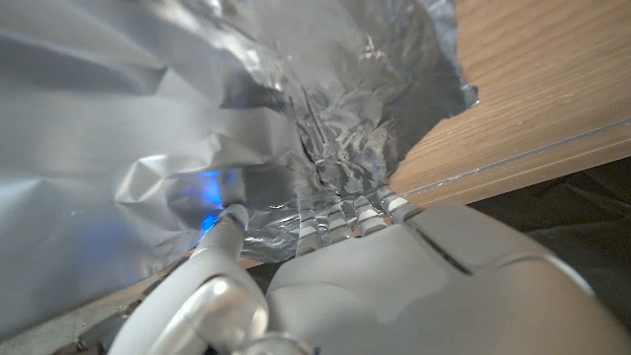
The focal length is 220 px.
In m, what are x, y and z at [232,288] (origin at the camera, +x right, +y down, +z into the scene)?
(-0.020, 0.024, 0.055)

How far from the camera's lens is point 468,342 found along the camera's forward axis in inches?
1.82

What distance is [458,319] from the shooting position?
0.049 meters

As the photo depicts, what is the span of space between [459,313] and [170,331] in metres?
0.067

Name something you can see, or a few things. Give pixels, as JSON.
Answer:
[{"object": "foil", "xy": [197, 108]}]

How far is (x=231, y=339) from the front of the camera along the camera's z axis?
5.3 centimetres

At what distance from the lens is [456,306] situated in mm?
51

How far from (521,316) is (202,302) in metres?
0.071

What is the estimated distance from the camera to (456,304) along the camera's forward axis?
2.03 inches

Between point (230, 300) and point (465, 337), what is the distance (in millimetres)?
54

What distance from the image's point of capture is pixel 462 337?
0.154 feet

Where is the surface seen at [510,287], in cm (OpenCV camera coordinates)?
(4.6, 2.2, 5.0)

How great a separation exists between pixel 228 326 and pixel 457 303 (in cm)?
5.5

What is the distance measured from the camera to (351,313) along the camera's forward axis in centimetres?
5.7

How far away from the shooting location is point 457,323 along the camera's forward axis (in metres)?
0.049
